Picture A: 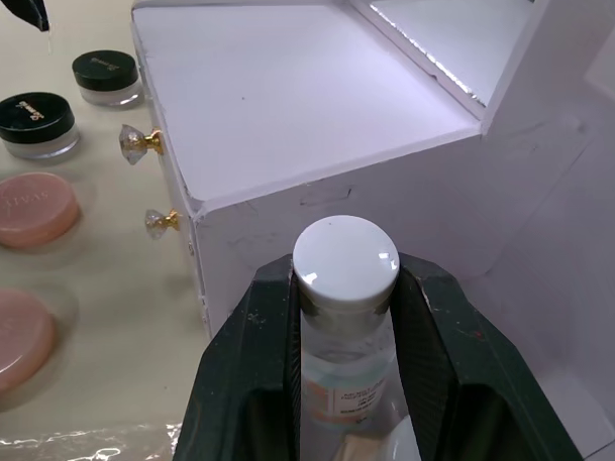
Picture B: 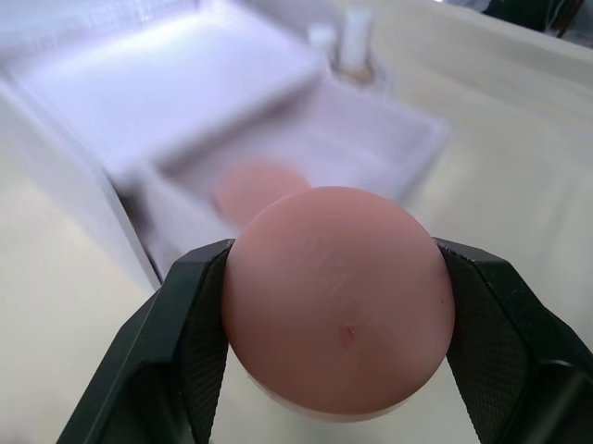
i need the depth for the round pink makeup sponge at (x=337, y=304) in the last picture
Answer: It's roughly 7.5 centimeters from the lens.
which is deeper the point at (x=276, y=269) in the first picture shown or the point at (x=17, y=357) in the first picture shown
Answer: The point at (x=17, y=357) in the first picture shown, it's more distant.
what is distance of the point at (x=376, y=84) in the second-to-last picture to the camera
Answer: Roughly 18.1 centimeters.
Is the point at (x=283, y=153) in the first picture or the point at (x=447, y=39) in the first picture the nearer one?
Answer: The point at (x=283, y=153) in the first picture is closest.
